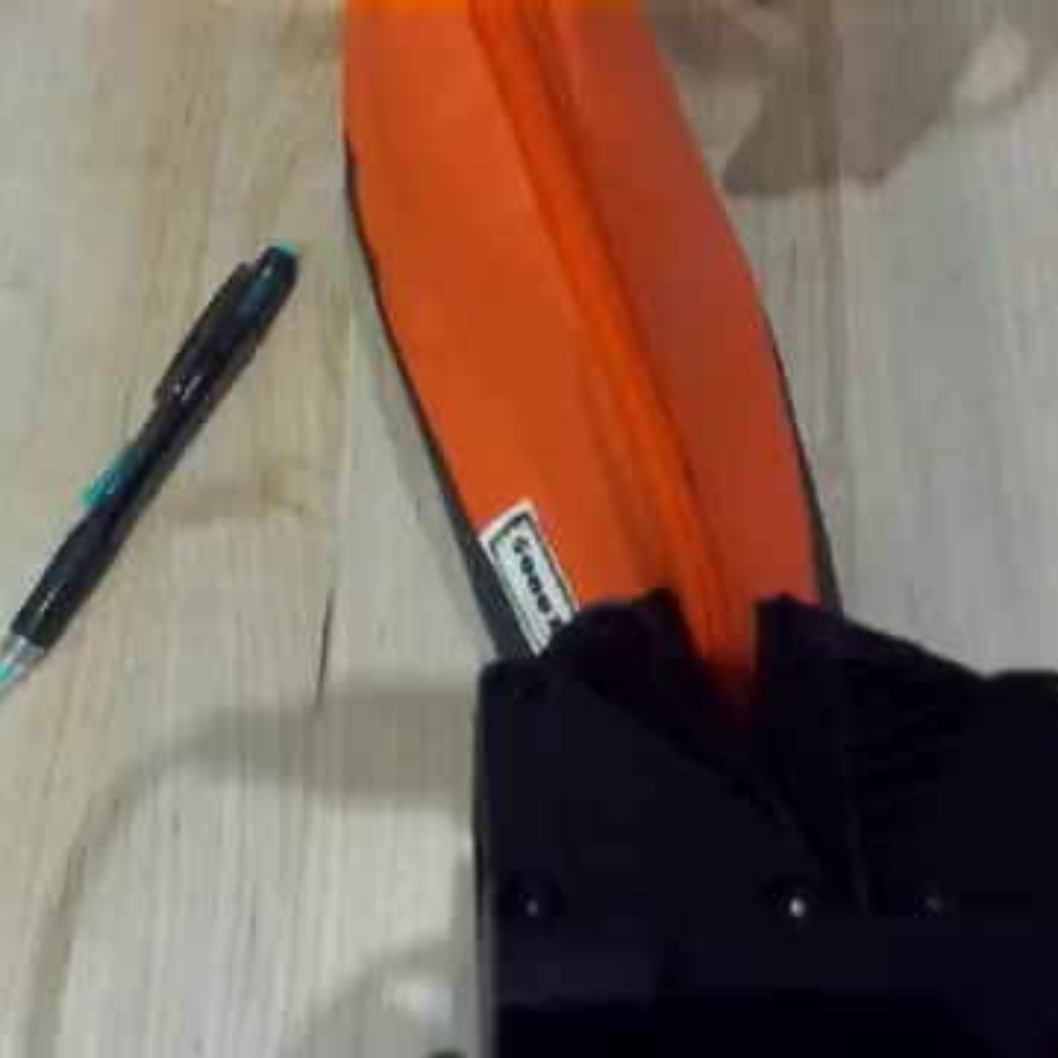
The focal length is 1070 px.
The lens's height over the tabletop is 0.27 m.
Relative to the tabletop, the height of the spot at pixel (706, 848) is 0.18 m.
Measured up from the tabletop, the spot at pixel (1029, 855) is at 0.18 m.
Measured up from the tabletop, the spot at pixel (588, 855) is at 0.18 m.
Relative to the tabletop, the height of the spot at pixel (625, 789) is 0.17 m.
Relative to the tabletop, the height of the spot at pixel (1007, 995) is 0.19 m.
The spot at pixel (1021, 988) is 0.19 m above the tabletop.
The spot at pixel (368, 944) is 0.00 m above the tabletop.
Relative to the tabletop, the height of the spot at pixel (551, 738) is 0.17 m.
